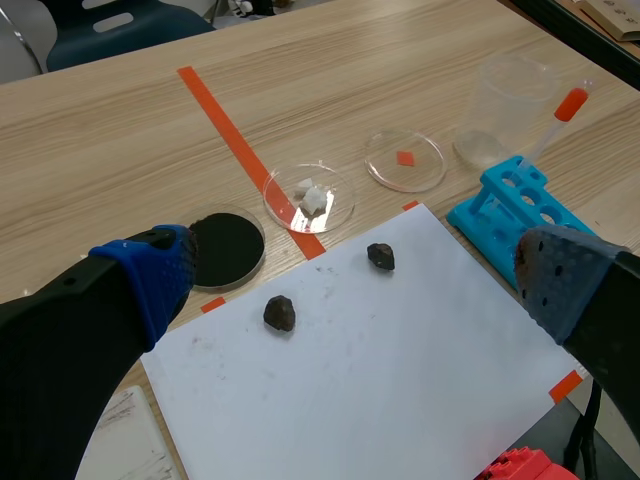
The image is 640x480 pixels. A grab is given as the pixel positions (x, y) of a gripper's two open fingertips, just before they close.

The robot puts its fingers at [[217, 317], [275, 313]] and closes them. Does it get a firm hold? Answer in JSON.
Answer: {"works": false, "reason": "finger_hits_object"}

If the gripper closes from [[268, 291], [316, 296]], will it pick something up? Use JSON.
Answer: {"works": false, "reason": "slips"}

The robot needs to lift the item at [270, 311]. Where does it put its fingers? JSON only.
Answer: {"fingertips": [[250, 318], [307, 314]]}

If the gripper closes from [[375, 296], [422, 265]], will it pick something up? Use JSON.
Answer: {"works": false, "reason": "misses"}

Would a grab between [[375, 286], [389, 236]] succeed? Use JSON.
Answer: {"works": true}

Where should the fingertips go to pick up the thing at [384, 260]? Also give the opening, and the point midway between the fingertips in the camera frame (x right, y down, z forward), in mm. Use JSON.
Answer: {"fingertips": [[354, 251], [404, 270]], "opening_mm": 48, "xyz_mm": [51, 12, 362]}

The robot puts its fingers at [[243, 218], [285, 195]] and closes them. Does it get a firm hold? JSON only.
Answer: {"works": false, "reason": "misses"}

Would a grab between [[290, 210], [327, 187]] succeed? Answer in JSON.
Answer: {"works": true}

